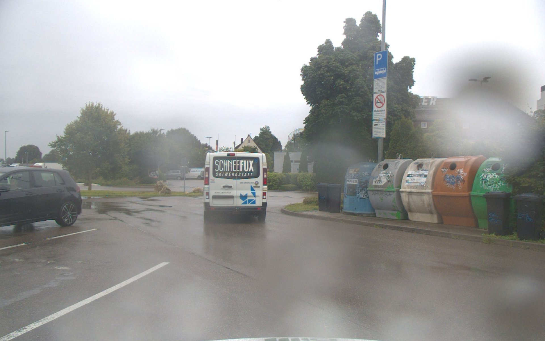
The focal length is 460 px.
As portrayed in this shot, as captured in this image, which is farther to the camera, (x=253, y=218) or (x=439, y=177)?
(x=253, y=218)

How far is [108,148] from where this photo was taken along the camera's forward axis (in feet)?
96.6

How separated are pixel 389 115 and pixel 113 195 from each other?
1657cm

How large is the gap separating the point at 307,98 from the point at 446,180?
30.0 feet

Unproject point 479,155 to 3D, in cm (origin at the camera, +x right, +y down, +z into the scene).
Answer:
(591, -36, 1342)

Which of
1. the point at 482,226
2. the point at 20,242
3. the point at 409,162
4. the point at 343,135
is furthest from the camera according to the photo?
the point at 343,135

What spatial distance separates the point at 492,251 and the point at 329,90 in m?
10.8

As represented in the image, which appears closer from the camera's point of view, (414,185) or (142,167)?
(414,185)

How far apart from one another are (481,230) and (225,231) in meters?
6.50

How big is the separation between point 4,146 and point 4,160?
1.35 m

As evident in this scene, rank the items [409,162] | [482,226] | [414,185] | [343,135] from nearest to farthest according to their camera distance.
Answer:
[482,226]
[414,185]
[409,162]
[343,135]

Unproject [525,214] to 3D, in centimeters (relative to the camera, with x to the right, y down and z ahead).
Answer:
(498, 89, 920)

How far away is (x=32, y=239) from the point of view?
952cm

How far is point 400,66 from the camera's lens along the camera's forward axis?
19.0m

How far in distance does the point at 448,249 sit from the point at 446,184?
3.13 meters

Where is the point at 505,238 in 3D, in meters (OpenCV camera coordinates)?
(4.68, 1.38, 9.40)

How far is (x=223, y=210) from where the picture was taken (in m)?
12.8

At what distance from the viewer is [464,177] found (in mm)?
11321

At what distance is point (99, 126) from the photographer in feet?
95.1

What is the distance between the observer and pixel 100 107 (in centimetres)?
2972

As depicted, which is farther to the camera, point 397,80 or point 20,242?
point 397,80

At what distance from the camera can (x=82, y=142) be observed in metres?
28.5

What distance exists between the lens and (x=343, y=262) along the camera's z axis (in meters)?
7.50
